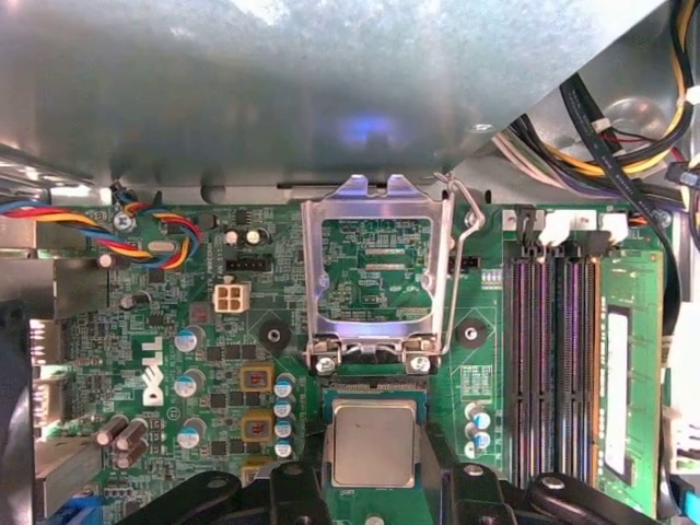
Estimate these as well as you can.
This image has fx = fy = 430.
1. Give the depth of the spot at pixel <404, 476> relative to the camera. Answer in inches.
Roughly 6.1 inches.
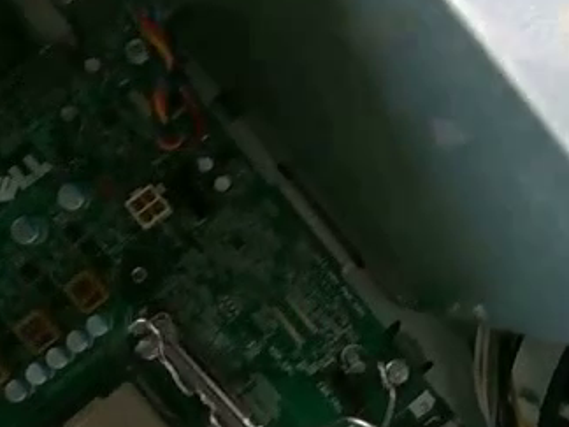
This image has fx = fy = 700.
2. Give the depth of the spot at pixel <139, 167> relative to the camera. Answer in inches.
Roughly 8.6 inches.
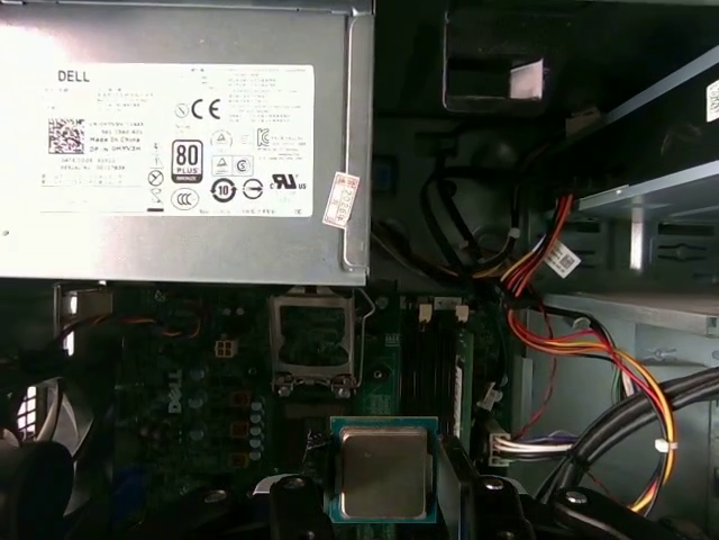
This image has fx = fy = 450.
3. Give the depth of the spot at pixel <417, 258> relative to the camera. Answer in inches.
Roughly 10.1 inches.
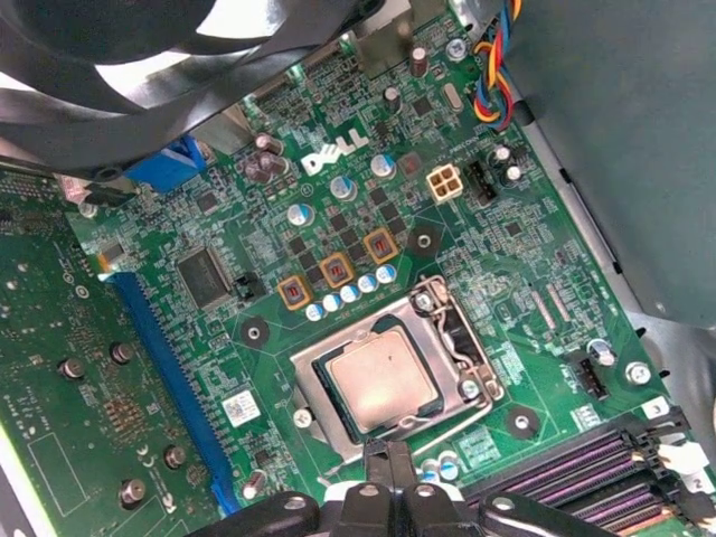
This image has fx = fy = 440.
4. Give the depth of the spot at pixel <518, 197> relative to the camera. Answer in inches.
Roughly 6.3 inches.
